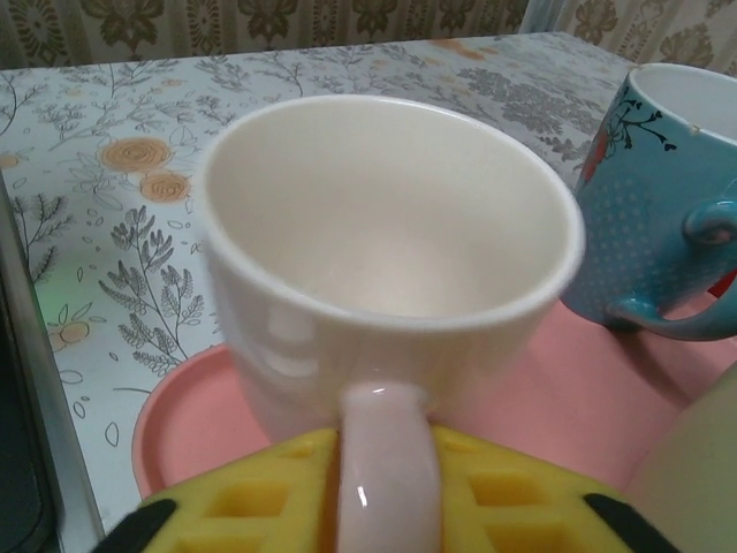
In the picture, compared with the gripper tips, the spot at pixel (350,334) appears higher.
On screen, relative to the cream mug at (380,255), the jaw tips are lower.
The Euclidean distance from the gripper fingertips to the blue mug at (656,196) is 141 mm.
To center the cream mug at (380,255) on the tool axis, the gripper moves 2 mm to the right and 16 mm up.
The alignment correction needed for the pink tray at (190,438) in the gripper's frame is 62 mm to the left and 41 mm down.
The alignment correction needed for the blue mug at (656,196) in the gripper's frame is 104 mm to the right and 29 mm up.
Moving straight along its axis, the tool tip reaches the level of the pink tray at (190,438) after 44 mm.
